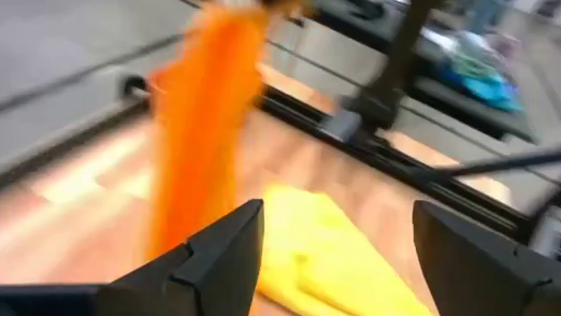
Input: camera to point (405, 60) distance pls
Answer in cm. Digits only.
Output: 52.7
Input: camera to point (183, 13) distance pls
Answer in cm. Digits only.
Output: 296.2
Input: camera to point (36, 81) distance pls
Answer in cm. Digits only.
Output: 187.4
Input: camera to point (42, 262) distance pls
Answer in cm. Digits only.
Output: 40.3
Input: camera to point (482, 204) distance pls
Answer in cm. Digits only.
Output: 67.1
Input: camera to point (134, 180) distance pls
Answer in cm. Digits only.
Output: 51.9
